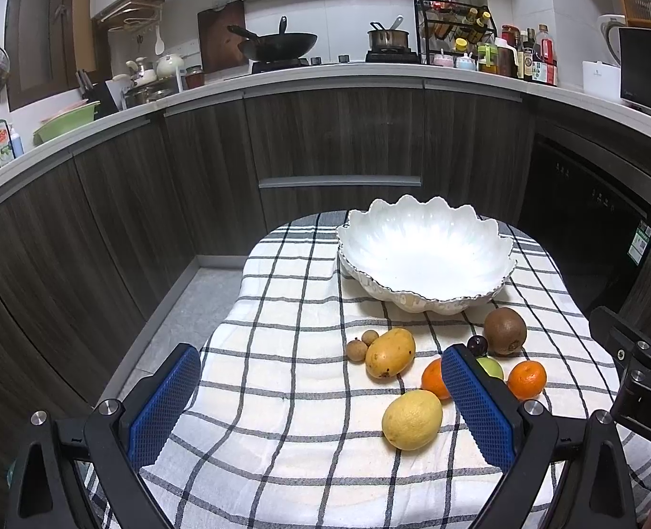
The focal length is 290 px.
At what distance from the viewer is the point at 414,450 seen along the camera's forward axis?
0.236 meters

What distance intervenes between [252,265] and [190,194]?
77.6 cm

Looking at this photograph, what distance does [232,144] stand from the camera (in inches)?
37.43

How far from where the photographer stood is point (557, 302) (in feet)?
1.204

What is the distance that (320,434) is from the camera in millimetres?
262

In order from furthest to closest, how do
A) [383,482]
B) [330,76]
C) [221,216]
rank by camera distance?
[221,216]
[330,76]
[383,482]

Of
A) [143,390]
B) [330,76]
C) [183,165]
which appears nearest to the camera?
[143,390]

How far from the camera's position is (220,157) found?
983mm

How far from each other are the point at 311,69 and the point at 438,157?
19.78 inches

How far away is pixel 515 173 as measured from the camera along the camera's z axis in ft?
2.811

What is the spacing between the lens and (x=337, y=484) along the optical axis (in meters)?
0.215

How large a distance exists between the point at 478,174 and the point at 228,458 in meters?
1.047

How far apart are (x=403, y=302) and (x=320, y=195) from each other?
757 millimetres

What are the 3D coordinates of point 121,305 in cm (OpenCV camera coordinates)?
(-68.8, 13.9, 80.5)

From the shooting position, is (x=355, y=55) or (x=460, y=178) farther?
(x=355, y=55)

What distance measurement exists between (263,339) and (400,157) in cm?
78.3

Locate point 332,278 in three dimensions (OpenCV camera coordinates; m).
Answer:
(0.012, 0.023, 0.462)

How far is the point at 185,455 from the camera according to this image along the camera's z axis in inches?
9.19

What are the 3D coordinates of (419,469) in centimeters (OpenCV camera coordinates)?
(9.0, 19.5, 21.9)

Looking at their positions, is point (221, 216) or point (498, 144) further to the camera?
point (221, 216)

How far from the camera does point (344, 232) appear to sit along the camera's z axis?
0.466 meters

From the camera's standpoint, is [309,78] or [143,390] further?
[309,78]

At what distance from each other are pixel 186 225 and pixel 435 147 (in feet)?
3.478
